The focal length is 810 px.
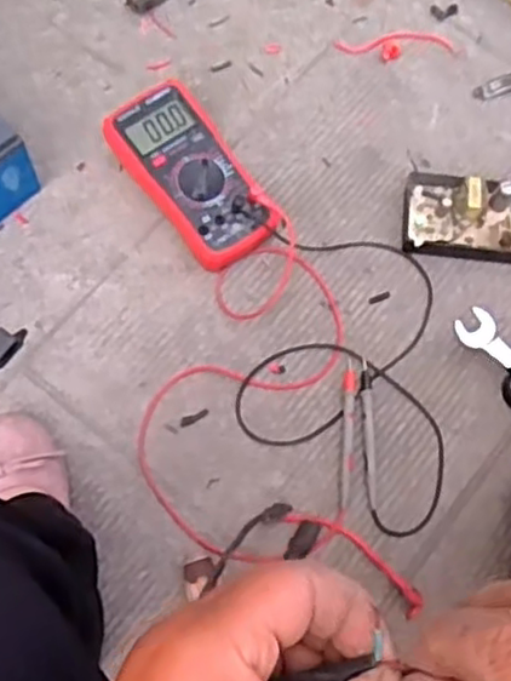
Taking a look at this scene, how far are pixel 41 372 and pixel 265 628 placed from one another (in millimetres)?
570

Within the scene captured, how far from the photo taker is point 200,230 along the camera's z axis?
2.550 ft

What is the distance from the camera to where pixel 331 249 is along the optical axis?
81.8 cm

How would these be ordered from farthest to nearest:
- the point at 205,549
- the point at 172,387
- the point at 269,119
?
1. the point at 269,119
2. the point at 172,387
3. the point at 205,549

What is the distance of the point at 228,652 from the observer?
0.721ft

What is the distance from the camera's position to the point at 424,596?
0.702 metres

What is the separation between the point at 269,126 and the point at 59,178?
0.735 feet

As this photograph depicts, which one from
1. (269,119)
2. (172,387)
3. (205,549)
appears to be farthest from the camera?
(269,119)

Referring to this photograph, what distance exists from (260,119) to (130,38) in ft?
0.560

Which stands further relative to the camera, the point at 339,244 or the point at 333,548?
the point at 339,244

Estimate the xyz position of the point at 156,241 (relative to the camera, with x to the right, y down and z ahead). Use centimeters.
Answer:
(-9.8, -9.7, 81.0)

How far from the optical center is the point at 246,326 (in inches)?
30.83

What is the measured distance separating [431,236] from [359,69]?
22.0 cm

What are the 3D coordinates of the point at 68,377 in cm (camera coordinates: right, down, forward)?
(-17.5, 3.5, 75.9)

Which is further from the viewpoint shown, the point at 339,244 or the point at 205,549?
the point at 339,244

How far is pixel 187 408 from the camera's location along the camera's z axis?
2.471 ft

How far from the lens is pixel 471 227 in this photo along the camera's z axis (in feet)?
2.648

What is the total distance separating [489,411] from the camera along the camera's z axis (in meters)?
0.764

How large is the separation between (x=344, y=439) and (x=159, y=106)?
14.59 inches

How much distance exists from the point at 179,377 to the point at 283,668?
507mm

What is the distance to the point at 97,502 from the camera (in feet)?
2.343

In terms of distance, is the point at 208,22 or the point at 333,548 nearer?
the point at 333,548

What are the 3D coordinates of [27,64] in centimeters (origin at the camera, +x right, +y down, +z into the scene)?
(-24.4, -29.4, 88.4)
